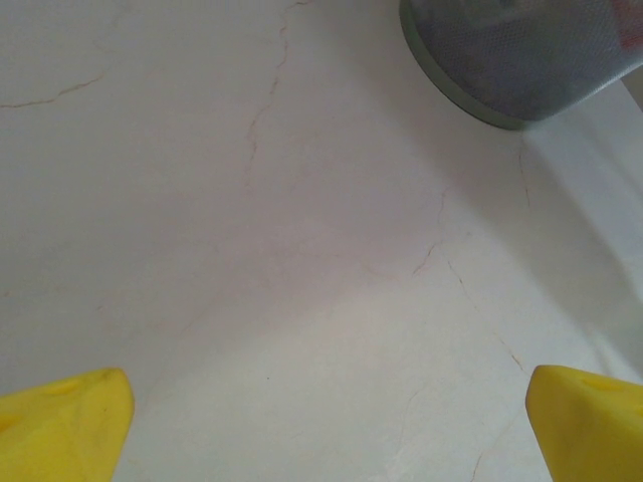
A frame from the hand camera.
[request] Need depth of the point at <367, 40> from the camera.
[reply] 36.6 centimeters.
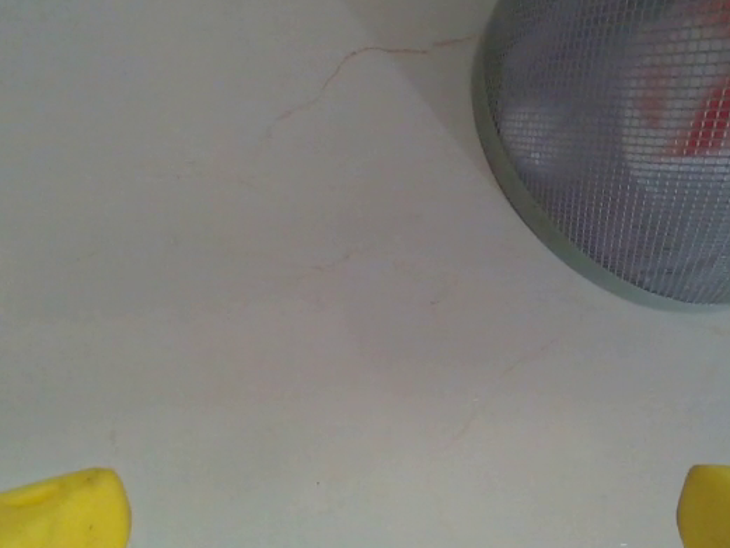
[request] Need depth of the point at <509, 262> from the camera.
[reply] 25.3 centimeters.
